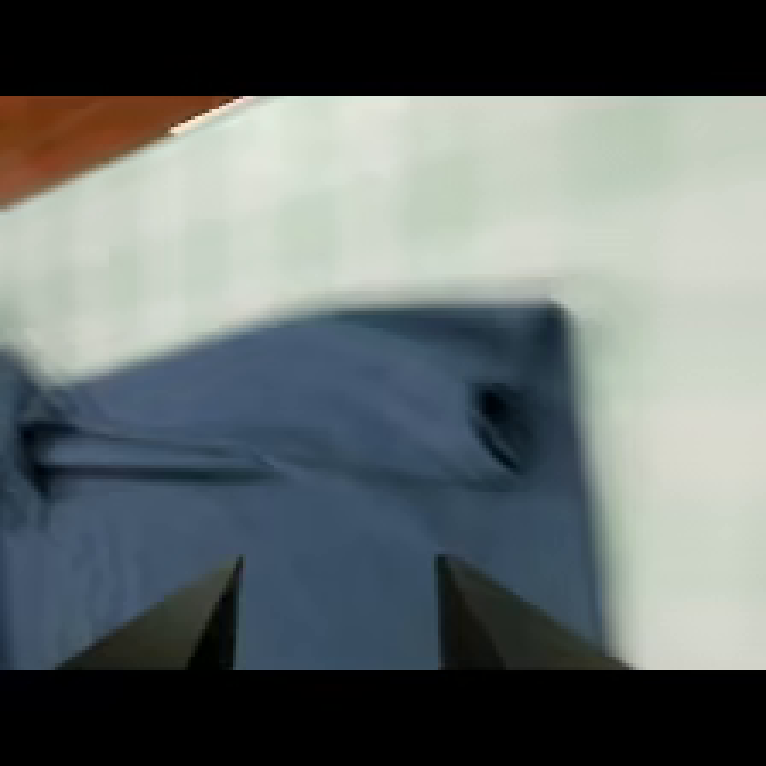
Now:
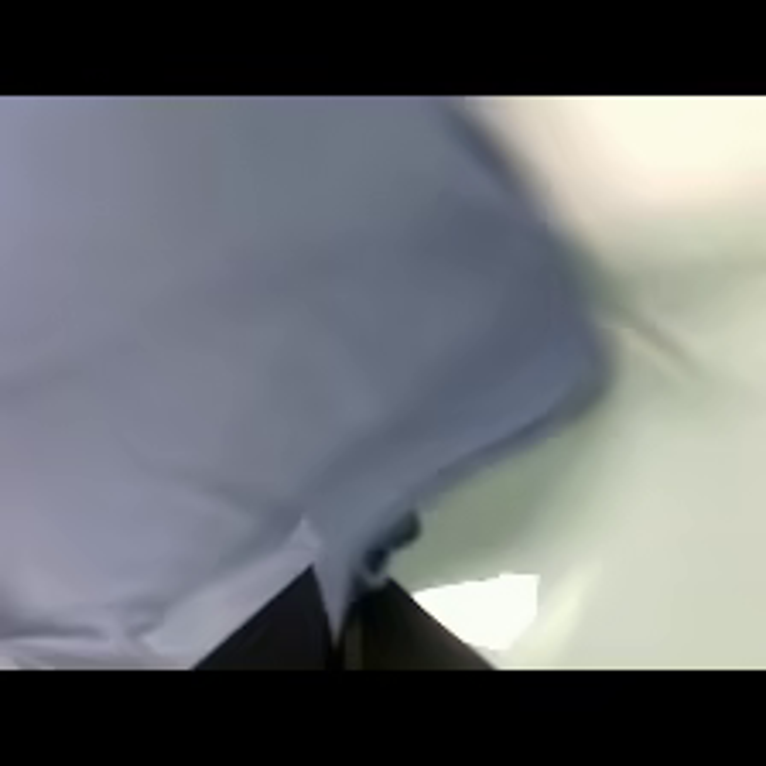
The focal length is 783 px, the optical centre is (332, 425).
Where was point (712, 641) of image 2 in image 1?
out of view
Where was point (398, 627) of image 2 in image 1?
on the gripper
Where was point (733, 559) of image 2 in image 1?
out of view
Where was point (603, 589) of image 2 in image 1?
out of view
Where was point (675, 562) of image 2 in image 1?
out of view
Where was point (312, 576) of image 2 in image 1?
on the gripper
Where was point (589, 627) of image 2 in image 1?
out of view
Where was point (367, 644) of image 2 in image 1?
on the gripper
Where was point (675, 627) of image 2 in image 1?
out of view
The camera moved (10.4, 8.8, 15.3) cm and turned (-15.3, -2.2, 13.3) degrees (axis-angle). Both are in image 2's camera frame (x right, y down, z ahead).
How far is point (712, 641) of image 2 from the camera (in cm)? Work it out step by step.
Same point in image 1: out of view, so can't triangulate
Depth by eye ≈ 19.2 cm
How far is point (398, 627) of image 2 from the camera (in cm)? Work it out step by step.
Same point in image 1: it moves with the camera, so can't triangulate
Depth by eye ≈ 14.8 cm
